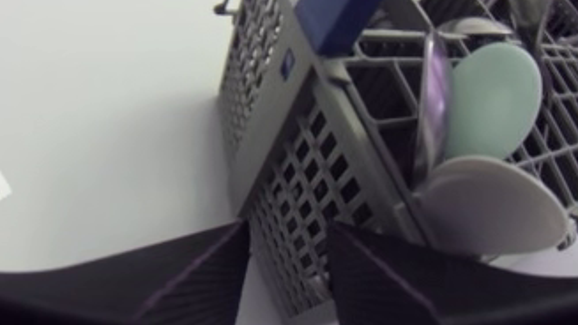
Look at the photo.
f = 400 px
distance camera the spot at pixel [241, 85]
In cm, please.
18.2 cm
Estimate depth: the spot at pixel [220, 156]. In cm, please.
21.1 cm
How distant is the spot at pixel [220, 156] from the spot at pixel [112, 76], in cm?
8.0 cm
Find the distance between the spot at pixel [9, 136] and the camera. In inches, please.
6.9 in
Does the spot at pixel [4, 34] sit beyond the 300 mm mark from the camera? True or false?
false
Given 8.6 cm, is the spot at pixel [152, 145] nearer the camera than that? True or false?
false
